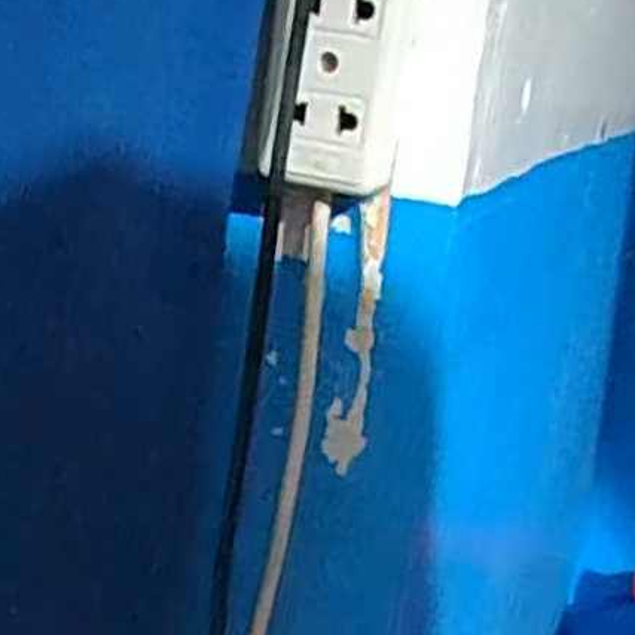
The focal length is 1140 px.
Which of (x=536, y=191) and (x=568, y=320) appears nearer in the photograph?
(x=536, y=191)

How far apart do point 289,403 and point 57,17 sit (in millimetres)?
183

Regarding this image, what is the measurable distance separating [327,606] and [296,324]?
66.3 centimetres

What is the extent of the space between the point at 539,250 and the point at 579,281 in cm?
7.0

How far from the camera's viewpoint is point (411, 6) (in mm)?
376

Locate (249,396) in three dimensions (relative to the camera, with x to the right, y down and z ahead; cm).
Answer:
(-2.6, 3.0, 42.9)

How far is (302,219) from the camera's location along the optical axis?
0.408m

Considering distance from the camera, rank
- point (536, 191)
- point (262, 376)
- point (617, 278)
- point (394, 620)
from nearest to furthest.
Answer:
point (262, 376)
point (536, 191)
point (617, 278)
point (394, 620)

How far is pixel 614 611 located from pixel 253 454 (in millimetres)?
873

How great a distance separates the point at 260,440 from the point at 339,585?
0.618m

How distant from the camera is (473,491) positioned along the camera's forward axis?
1036 millimetres

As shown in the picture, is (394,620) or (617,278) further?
(394,620)

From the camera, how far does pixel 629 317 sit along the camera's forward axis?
959 mm

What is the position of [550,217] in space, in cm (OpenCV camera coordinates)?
(15.8, -6.7, 78.8)

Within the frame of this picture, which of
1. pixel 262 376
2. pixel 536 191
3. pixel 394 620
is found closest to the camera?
pixel 262 376

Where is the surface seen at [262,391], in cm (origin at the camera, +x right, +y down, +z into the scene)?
(-2.1, 2.8, 42.9)

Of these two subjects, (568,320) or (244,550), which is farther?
(568,320)

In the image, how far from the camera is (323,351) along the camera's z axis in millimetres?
415

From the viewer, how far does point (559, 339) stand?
94.0cm

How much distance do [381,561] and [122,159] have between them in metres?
0.663

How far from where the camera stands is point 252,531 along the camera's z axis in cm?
45.4

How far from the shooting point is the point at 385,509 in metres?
0.992

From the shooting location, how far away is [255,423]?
1.422 feet
